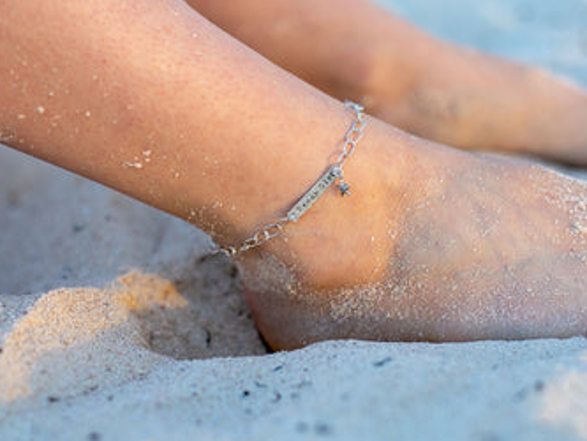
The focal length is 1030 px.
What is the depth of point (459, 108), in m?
0.57
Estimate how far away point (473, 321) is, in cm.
42.4
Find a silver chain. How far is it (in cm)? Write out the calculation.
Position in the image: (312, 191)
Opposite edges: (231, 256), (367, 120)
Size in the image = √((367 - 231)² + (256 - 120)²) = 192 px
Real size ≈ 7.8 cm
Depth = focal length · real size / size in the image = 1030 · 7.8 / 192 = 41.8 cm
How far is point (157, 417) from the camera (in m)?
0.35
